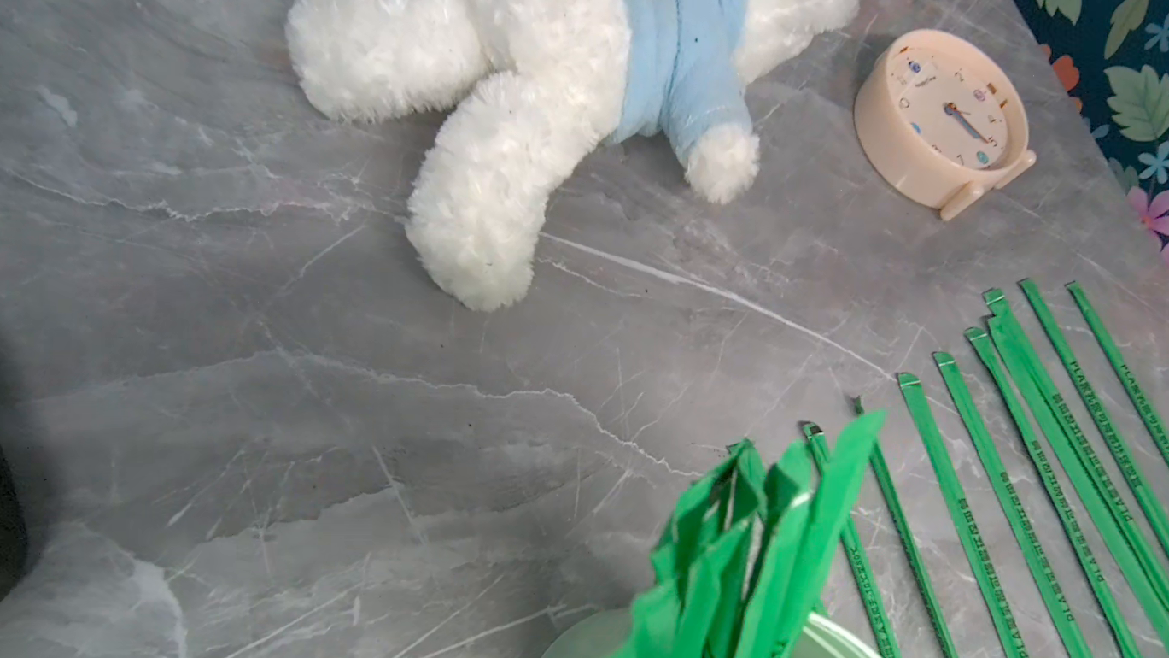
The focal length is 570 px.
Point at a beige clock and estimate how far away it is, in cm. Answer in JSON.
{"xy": [943, 129], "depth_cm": 41.7}
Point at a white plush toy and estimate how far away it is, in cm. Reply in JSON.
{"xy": [528, 26], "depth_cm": 26.9}
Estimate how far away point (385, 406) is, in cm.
28.5
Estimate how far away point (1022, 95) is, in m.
0.509
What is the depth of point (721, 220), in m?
0.374
